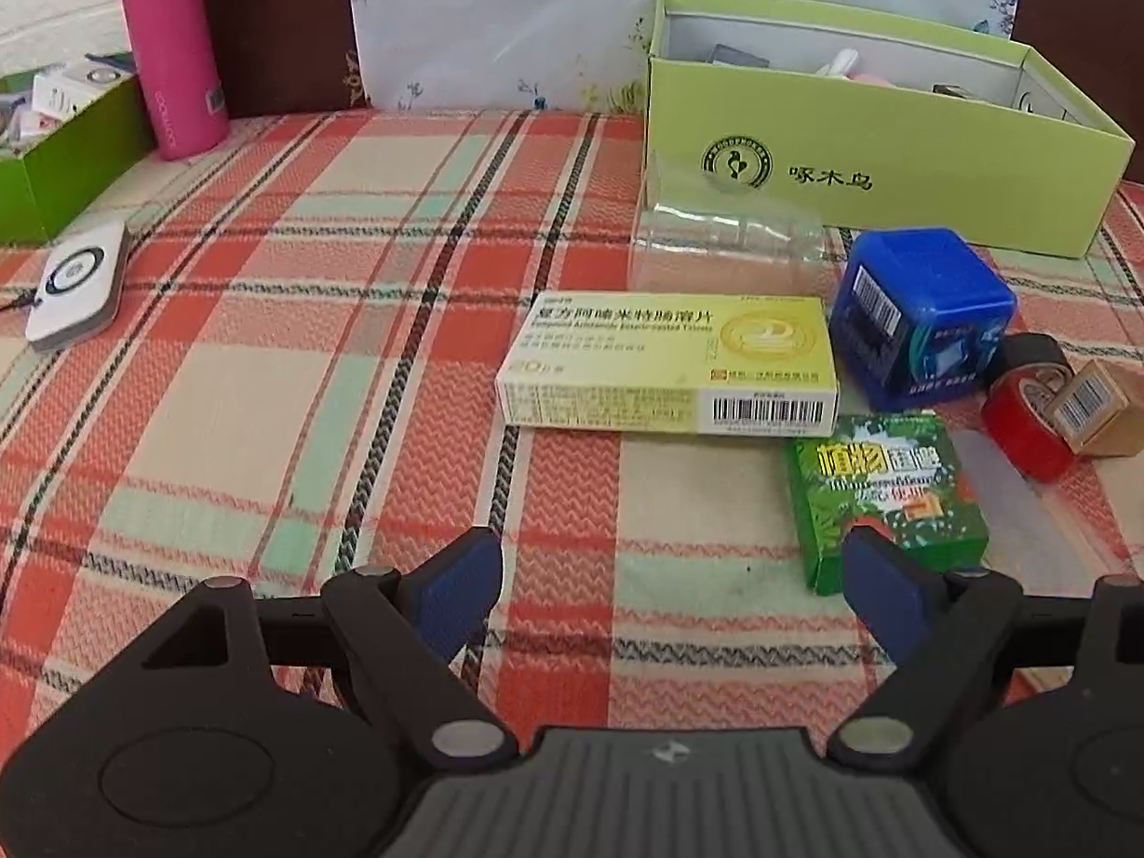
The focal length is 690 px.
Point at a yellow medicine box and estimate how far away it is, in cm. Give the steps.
Position in the image: (671, 376)
Edge pixels: (503, 359), (834, 368)
Apparent span = √((834 - 503)² + (368 - 359)²) = 331 px
Physical span ≈ 12.0 cm
Depth = focal length · physical span / apparent span = 690 · 12.0 / 331 = 25.0 cm
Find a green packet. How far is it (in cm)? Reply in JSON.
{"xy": [884, 497], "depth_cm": 21.9}
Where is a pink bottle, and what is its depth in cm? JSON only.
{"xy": [168, 35], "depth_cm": 35.2}
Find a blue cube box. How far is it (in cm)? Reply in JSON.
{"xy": [921, 317], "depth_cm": 23.8}
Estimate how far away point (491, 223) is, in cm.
34.6
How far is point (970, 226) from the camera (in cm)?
36.4
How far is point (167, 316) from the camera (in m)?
0.276
